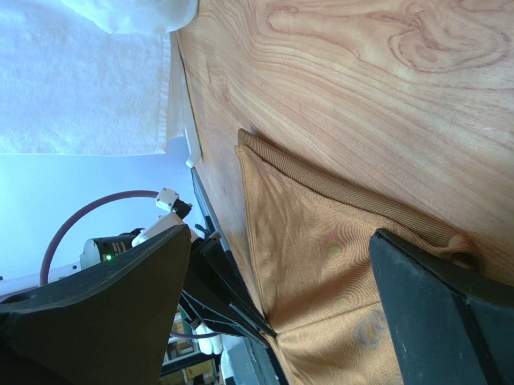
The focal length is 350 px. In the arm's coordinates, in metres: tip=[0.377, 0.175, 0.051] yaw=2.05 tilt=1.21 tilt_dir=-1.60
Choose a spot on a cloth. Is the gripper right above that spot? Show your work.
Cloth: pixel (316, 217)
Going straight down, the gripper lands at: (357, 213)
Error right in the picture ≈ -0.043 m
Error up in the picture ≈ -0.023 m
Picture right, in the arm's axes = (cos(yaw), sin(yaw)) = (cos(2.05), sin(2.05)) = (-0.461, 0.887)
Picture up, in the arm's axes = (-sin(yaw), cos(yaw)) = (-0.887, -0.461)
Move = error right × picture right + error up × picture up = -0.043 × (-0.461, 0.887) + (-0.023) × (-0.887, -0.461) = (0.040, -0.028) m
New position = tip + move = (0.377, 0.175) + (0.040, -0.028) = (0.417, 0.147) m
Length of the move = √(0.040² + (-0.028)²) = 0.049 m
Lined up (within 0.02 m)? 0.049 ≥ 0.02, so no
